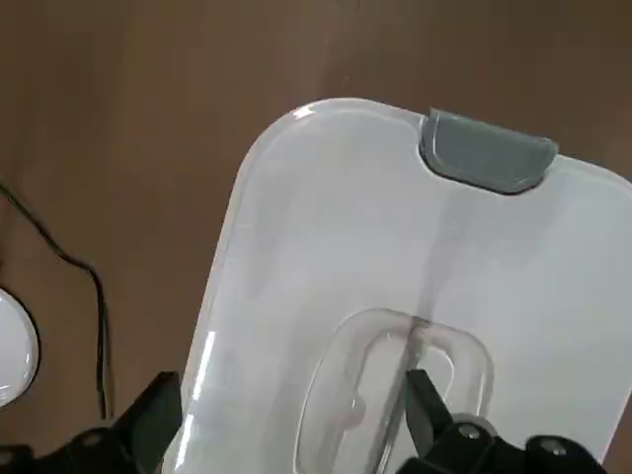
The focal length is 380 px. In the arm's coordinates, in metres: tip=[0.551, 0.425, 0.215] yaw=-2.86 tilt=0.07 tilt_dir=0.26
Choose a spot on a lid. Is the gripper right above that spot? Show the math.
Lid: at (341, 229)
Where the gripper would land: (309, 326)
Gap right in the image ≈ 0.018 m
Gap up in the image ≈ 0.053 m
Image right, in the arm's axes = (cos(yaw), sin(yaw)) = (cos(-2.86), sin(-2.86)) = (-0.961, -0.278)
Image up, in the arm's axes = (-sin(yaw), cos(yaw)) = (0.278, -0.961)
Move = gap right * image right + gap up * image up = 0.018 * (-0.961, -0.278) + 0.053 * (0.278, -0.961) = (-0.003, -0.056) m
Goal = tip + move = (0.551, 0.425) + (-0.003, -0.056) = (0.548, 0.369) m
Length of the move = sqrt((-0.003)^2 + (-0.056)^2) = 0.056 m
Lined up (within 0.02 m)? 0.056 >= 0.02, so no
